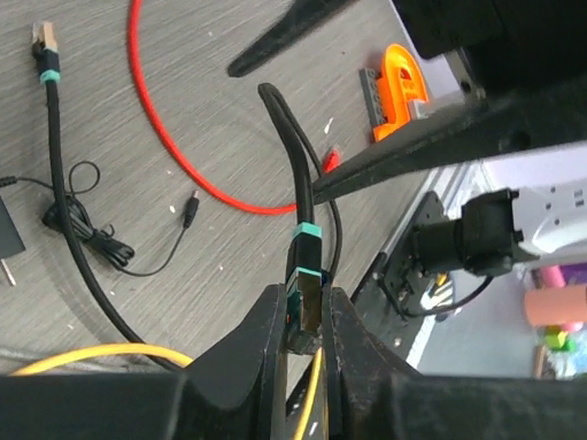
- Find the difference in distance from the camera, the spot at pixel (275, 153) versus the spot at pixel (109, 144).
- About 12.4 centimeters
- Are the camera and the spot at pixel (360, 361) separated by more than 15 centimeters?
- No
- Judge whether the spot at pixel (197, 209) lies more than 50 centimeters away from the camera.
- No
- What's farther from the viewpoint: the spot at pixel (69, 370) or the spot at pixel (268, 67)?
- The spot at pixel (268, 67)
- Is the spot at pixel (463, 216) out past 100 centimeters from the camera?
- No
